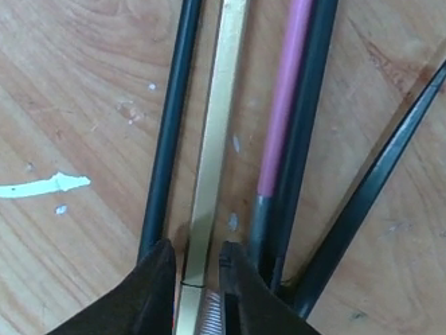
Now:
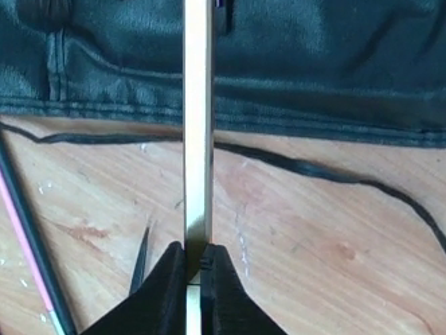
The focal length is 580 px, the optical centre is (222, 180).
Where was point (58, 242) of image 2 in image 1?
[350, 80]
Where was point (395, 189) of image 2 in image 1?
out of view
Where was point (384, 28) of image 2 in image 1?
out of view
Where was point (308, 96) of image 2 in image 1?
out of view
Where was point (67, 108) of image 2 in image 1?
out of view
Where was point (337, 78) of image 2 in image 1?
out of view
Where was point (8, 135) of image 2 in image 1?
out of view
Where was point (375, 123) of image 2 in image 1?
out of view
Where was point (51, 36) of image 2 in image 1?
out of view
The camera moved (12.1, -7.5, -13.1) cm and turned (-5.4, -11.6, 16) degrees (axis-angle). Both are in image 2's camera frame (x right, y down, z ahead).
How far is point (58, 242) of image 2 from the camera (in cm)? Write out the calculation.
Match in image 1: (350, 80)
Lens distortion: small
With the camera's turn undone = (350, 80) rotated by (5.4, 11.6, -16) degrees = (439, -37)
Shift in x = 439 - 58 = 381 px
Pixels from centre = 439 - 222 = 217 px
Depth = (focal length · move right - pixels from centre · move ahead) / shift = (580 · 12.1 - 217 · (-13.1)) / 381 = (7018 - (-2842.7)) / 381 = 9860.7 / 381 = 25.9 cm
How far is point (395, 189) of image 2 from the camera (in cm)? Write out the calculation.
Match in image 1: out of view, so can't triangulate
Estimated depth ≈ 22.4 cm
